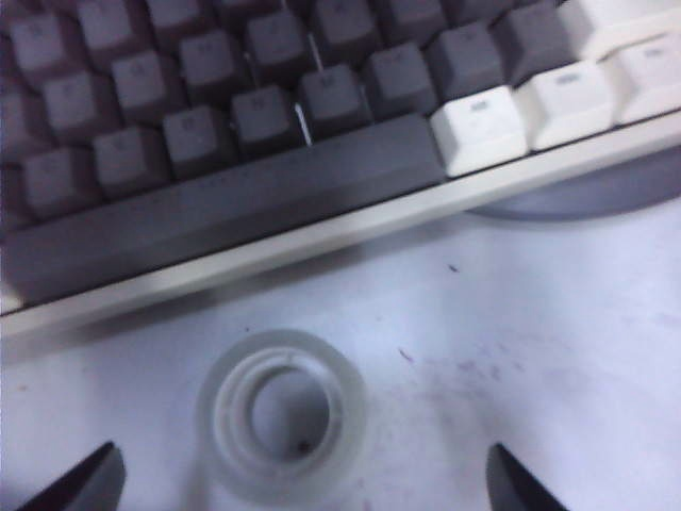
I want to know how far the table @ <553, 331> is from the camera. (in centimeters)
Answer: around 14.3 centimeters
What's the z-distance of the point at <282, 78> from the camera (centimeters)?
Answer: around 13.1 centimeters
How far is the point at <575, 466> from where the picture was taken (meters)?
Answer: around 0.133 meters
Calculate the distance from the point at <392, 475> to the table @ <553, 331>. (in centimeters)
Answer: around 6.3 centimeters
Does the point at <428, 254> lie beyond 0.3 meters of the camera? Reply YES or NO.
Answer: NO
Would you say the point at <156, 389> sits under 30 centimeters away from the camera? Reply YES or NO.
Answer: YES
